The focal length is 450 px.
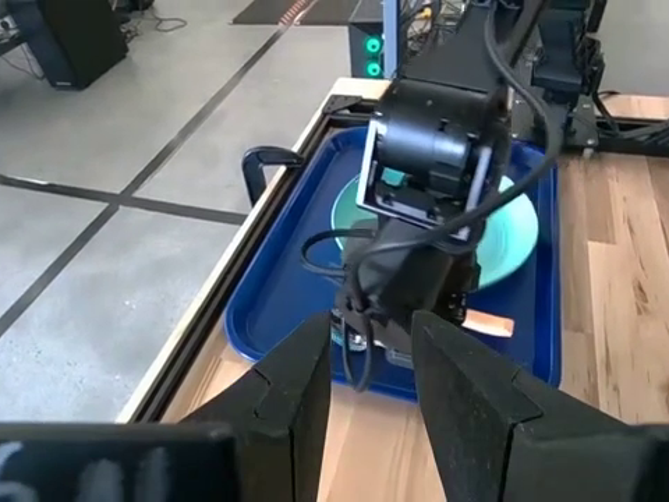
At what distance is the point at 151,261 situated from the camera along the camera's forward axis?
6.083ft

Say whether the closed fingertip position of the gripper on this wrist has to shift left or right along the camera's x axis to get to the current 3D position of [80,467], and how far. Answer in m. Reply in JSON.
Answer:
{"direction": "left", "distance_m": 0.031}

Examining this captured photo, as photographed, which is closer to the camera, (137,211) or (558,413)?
(558,413)

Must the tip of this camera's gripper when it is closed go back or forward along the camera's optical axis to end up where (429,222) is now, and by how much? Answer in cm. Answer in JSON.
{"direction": "forward", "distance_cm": 16.7}

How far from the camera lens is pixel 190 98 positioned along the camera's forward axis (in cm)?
287.5

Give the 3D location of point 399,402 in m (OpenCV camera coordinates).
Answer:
(0.064, 0.149, 0.443)

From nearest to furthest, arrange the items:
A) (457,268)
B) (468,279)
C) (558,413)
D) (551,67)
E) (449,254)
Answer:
1. (558,413)
2. (449,254)
3. (457,268)
4. (468,279)
5. (551,67)

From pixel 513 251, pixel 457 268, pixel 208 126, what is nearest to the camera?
pixel 457 268

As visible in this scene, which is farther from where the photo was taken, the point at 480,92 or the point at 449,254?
the point at 449,254

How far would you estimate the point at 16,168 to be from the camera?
2481 millimetres

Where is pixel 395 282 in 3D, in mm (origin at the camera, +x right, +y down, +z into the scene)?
(37, 19, 274)

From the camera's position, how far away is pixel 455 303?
382 mm

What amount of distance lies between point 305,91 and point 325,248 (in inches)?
95.12

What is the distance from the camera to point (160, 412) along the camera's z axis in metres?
0.458

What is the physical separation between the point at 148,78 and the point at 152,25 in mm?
1067

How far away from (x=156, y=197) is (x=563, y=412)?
90.36 inches

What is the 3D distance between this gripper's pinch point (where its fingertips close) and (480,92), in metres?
0.191

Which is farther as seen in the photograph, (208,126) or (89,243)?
(208,126)

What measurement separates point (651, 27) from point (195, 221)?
2881 millimetres

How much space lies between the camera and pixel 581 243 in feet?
1.862

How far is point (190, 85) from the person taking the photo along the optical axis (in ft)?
9.810

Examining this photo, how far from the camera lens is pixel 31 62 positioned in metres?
3.379

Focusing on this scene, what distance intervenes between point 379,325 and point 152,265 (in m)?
1.718

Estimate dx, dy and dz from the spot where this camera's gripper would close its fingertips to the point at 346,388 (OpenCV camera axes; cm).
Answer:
(0.2, 12.0, 34.9)

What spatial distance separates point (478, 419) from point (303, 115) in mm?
2653

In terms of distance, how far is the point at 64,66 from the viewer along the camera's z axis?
3016 mm

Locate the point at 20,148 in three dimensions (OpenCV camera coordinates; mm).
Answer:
(-1839, -599, 2625)
